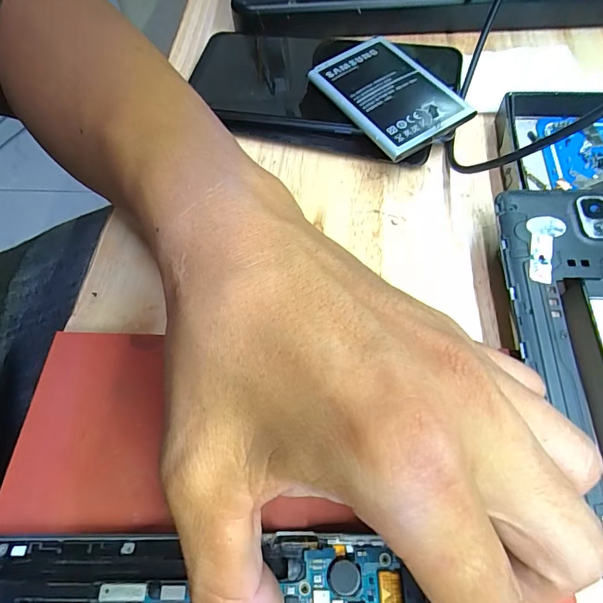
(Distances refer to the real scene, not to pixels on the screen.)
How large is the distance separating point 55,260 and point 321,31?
273 mm

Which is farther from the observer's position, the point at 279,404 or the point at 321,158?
the point at 321,158

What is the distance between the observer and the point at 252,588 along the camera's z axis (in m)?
0.100

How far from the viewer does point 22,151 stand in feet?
4.360

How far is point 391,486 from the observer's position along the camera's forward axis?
0.075 meters

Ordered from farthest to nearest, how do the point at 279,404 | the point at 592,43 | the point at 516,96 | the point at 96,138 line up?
the point at 592,43 > the point at 516,96 > the point at 96,138 > the point at 279,404

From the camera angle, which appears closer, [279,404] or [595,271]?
[279,404]

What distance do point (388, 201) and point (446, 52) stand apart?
116 mm

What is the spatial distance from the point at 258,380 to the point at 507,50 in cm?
27.3

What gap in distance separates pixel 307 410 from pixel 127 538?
9.4cm

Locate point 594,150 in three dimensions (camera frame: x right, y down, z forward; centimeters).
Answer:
(14.8, -7.7, 20.3)

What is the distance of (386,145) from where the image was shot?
0.198 metres

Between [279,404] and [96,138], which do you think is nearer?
[279,404]

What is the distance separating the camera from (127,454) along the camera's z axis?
0.149m

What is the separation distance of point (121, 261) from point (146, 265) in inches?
0.53

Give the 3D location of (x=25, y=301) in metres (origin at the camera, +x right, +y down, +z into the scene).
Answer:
(-0.232, 0.000, 0.337)

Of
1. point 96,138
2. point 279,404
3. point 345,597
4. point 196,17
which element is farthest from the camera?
point 196,17

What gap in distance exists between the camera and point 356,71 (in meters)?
0.224

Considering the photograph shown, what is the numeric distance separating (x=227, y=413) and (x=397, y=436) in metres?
0.040

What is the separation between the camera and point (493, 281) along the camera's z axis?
182 millimetres

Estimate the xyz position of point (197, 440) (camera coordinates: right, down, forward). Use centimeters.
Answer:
(-2.5, 3.3, 9.5)

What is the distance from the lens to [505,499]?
9.1 cm

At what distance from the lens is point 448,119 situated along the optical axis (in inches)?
7.91
